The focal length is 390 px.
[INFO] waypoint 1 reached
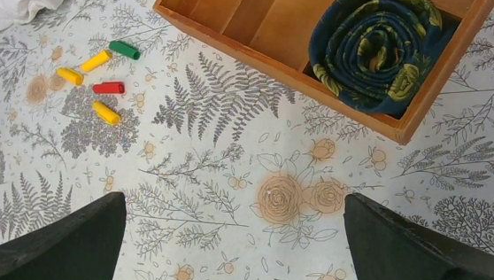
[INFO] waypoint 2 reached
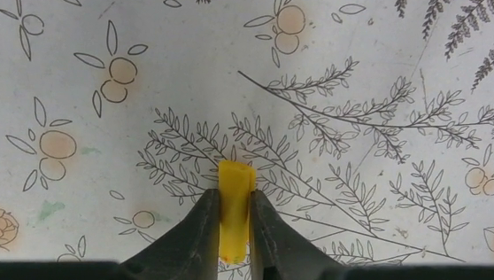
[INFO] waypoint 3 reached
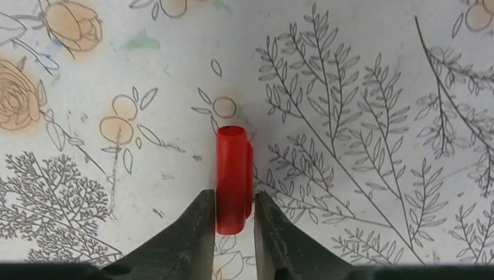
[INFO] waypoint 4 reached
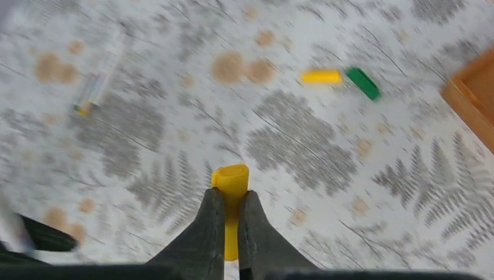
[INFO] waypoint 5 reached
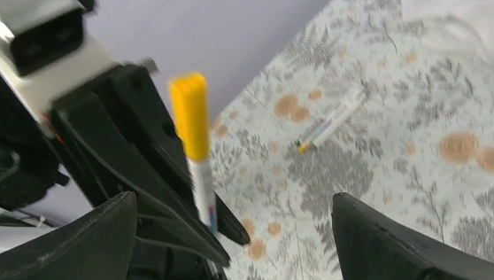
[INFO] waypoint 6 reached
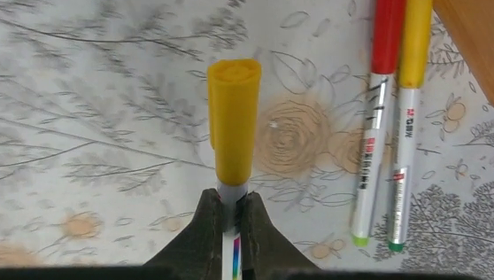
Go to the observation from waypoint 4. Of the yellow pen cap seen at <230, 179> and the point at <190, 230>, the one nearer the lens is the point at <190, 230>.
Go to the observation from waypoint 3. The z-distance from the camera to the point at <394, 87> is 5.3 in.
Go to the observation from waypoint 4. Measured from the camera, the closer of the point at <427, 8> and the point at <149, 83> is the point at <427, 8>.
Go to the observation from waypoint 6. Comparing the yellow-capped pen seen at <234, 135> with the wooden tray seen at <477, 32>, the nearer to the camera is the yellow-capped pen.
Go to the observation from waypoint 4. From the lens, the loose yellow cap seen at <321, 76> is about 16.0 in away.
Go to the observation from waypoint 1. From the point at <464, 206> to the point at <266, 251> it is 6.1 in.
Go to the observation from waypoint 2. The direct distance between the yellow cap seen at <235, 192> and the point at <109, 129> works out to 2.0 in.
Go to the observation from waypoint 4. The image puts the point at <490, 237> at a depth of 13.5 in.
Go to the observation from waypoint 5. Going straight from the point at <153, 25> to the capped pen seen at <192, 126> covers 22.2 in.
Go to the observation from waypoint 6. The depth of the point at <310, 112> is 7.5 in.
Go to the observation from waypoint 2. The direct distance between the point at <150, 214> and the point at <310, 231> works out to 2.6 in.
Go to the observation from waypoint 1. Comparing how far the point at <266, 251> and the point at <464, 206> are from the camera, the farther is the point at <266, 251>.
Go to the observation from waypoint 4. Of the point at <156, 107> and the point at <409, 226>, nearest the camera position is the point at <409, 226>.
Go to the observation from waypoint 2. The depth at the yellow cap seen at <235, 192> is 5.7 in.
